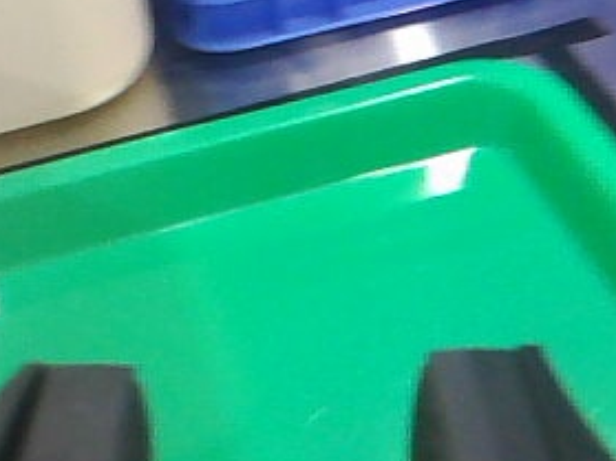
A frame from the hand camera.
Report the point-to-point distance between the spot at x=542, y=157 and the green tray at x=259, y=261.
(A) 0.11m (B) 0.17m
=> (A)
Report the point-to-point distance between the spot at x=305, y=267 and the spot at x=453, y=25.
(A) 0.38m (B) 0.08m (C) 0.17m (D) 0.04m
=> (C)
Report the point-to-point distance between the spot at x=418, y=60 and the spot at x=263, y=173.
(A) 0.07m (B) 0.11m
=> (B)
Report the point-to-point distance between the spot at x=597, y=252 and the spot at x=500, y=431.
(A) 0.16m (B) 0.30m (C) 0.08m (D) 0.57m
=> (B)
If I'm looking through this camera, how far away is the green tray at x=259, y=261?
(A) 1.45m (B) 0.41m (C) 0.77m
=> (B)
Find the depth of the spot at x=453, y=25.
(A) 0.52m (B) 0.25m
=> (A)
